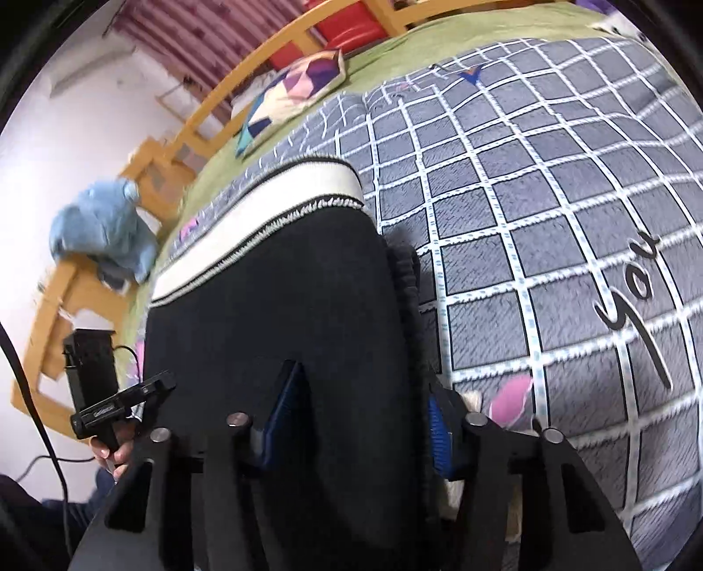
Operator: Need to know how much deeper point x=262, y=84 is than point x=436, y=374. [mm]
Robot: Roughly 1281 millimetres.
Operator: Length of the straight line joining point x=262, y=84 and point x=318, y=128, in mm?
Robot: Roughly 1738 millimetres.
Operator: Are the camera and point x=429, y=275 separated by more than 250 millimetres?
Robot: No.
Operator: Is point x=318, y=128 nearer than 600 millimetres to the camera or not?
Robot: Yes.
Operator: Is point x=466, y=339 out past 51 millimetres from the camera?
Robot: Yes.
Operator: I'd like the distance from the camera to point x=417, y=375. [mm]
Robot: Roughly 109 millimetres.
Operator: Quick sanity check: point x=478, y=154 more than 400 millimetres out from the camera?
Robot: No.
